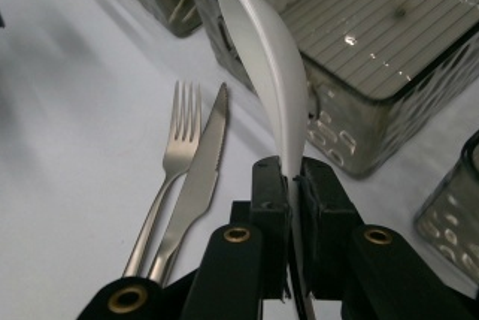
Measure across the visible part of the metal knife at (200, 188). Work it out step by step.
Actual span ≈ 2.0 cm
Edge pixels: (185, 182), (213, 193)
Span in the image = √((213 − 185)² + (193 − 182)²) = 30 px
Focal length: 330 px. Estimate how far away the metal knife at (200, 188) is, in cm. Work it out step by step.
Distance from the camera = focal length × actual span / span in the image = 330 × 2.0 / 30 = 22.0 cm
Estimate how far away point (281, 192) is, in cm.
8.2
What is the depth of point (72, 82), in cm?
27.8
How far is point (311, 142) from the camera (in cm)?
20.7
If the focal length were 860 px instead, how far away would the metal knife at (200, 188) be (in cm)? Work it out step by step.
Distance from the camera = focal length × actual span / span in the image = 860 × 2.0 / 30 = 57.3 cm
